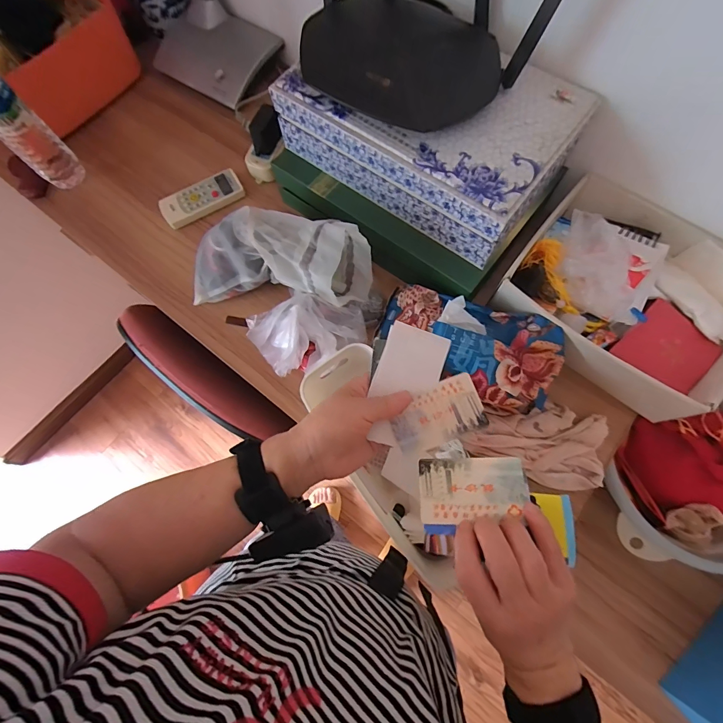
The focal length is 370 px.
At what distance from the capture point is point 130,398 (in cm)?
135.4

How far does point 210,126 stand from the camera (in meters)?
0.69

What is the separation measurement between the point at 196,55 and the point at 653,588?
4.002 ft

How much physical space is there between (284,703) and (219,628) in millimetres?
58

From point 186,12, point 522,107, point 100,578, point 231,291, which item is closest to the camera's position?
point 100,578

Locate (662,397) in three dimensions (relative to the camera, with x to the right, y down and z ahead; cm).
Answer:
(33.9, 4.1, 41.3)

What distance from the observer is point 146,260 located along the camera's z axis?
23.29 inches

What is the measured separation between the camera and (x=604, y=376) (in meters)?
0.44

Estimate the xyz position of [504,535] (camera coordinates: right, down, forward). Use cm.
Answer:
(10.3, 12.6, 26.5)

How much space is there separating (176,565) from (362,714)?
16.7 centimetres

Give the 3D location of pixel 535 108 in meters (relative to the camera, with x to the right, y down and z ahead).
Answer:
(0.197, -0.287, 0.416)

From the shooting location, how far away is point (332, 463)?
311mm

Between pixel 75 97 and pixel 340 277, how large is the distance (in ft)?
1.89

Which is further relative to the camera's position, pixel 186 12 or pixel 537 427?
pixel 186 12

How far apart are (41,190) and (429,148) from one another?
68.5 cm

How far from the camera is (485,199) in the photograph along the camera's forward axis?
389mm

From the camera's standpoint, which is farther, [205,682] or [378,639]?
[378,639]

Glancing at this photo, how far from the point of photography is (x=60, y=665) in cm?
20.3

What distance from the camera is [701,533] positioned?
0.54 metres

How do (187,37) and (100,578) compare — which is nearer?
(100,578)

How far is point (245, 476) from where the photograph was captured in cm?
30.1

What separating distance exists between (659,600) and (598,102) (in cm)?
72.8

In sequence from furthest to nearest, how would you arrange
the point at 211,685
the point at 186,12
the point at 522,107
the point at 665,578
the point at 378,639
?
the point at 186,12
the point at 665,578
the point at 522,107
the point at 378,639
the point at 211,685
